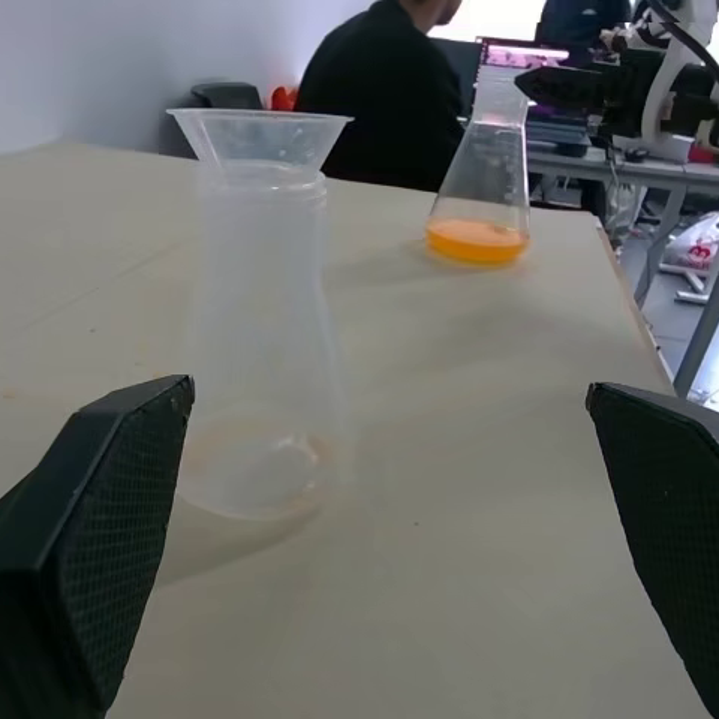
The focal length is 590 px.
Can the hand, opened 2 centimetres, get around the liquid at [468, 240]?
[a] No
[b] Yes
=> [a]
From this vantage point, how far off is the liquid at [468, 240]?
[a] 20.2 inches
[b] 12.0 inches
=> [a]
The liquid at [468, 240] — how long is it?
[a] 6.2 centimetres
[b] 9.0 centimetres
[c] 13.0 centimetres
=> [b]
